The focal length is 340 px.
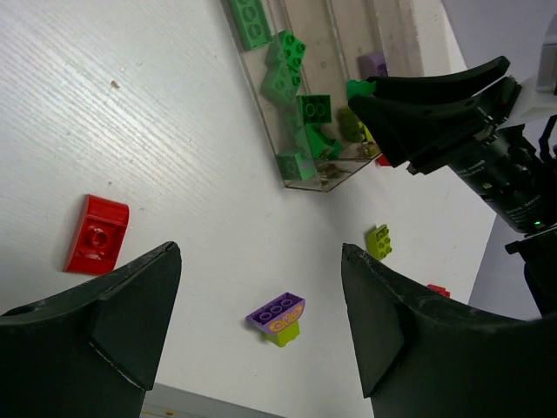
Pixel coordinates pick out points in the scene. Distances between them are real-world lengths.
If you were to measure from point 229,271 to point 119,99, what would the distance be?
195mm

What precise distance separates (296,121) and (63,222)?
220mm

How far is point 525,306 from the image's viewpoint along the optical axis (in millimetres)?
777

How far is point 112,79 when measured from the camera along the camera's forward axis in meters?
0.274

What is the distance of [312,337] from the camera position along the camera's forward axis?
0.460m

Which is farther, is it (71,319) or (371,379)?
(371,379)

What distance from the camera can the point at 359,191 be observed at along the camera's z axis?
0.493 metres

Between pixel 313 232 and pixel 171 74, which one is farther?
pixel 313 232

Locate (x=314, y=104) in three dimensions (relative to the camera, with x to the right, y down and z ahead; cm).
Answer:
(4.7, -11.9, 37.6)

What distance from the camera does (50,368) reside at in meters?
0.063

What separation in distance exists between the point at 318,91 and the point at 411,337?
1.253 feet

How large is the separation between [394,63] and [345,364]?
17.55 inches

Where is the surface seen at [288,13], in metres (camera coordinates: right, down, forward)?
(0.018, -0.220, 0.376)

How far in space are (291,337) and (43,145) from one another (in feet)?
1.004

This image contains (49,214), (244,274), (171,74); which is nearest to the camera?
(49,214)

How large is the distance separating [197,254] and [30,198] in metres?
0.147

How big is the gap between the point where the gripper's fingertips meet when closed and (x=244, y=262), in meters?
0.231

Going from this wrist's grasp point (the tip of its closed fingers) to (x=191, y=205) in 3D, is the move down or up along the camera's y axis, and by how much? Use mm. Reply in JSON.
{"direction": "up", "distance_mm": 23}

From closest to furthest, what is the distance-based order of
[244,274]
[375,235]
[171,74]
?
1. [171,74]
2. [244,274]
3. [375,235]

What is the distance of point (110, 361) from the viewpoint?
87 mm

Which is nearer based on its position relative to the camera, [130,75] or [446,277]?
[130,75]

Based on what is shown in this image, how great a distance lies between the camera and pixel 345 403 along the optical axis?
20.73 inches

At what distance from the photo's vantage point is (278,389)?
1.414 feet

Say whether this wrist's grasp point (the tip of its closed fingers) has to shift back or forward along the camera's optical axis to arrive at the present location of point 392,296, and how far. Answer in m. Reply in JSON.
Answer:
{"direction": "back", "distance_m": 0.063}

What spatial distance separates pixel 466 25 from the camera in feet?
1.977

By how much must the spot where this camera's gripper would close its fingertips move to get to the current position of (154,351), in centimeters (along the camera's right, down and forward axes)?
(-3.5, 3.2, -3.2)

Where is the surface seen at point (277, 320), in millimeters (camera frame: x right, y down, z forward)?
(6, 119, 375)
